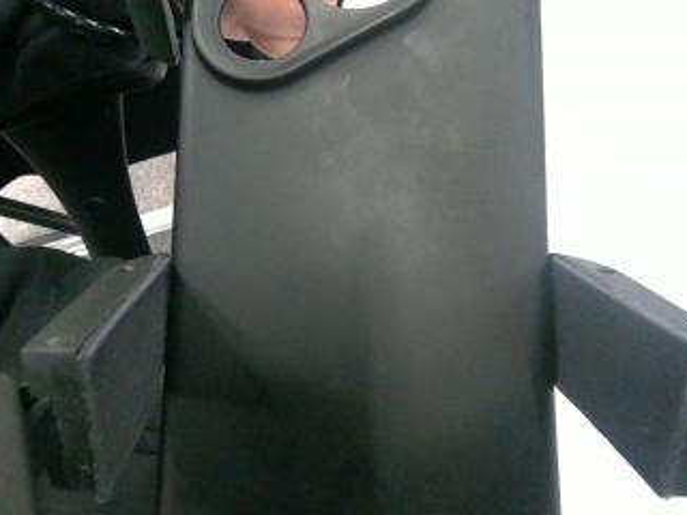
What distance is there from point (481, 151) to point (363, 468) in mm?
60

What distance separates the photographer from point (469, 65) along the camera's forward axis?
8.7 centimetres

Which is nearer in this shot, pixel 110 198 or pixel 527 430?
pixel 527 430

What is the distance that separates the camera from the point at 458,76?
86 millimetres

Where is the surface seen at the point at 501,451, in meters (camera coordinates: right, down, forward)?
(0.027, 0.034, 0.083)

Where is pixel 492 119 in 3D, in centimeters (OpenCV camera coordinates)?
(2.7, -2.5, 8.6)

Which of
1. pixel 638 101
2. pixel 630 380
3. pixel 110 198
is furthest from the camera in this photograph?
pixel 110 198

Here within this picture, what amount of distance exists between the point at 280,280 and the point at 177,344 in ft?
0.071

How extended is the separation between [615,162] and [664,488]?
29.3cm

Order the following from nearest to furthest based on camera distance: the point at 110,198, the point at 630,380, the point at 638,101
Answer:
the point at 630,380
the point at 638,101
the point at 110,198

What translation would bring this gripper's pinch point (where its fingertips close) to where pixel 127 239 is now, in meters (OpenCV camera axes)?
(-0.241, -0.027, 0.389)

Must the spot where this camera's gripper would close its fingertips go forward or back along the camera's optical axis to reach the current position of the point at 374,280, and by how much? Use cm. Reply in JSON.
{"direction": "back", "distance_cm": 3.1}

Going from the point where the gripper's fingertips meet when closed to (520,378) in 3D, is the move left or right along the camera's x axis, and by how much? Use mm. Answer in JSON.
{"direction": "right", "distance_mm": 30}

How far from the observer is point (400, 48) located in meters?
0.086

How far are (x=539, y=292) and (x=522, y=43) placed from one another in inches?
1.81

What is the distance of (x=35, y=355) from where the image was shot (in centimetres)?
5.4

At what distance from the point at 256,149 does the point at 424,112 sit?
0.031 metres

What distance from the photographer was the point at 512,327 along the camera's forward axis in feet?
0.276

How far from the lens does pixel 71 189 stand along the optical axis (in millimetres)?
435

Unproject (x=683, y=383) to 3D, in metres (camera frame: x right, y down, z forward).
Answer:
(0.044, 0.016, 0.064)

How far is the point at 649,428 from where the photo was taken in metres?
0.070

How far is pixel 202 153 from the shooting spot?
0.083m

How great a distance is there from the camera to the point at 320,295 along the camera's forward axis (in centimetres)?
8.1

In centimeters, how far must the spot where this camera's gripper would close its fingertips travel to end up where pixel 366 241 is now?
3.3

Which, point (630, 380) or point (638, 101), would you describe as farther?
point (638, 101)
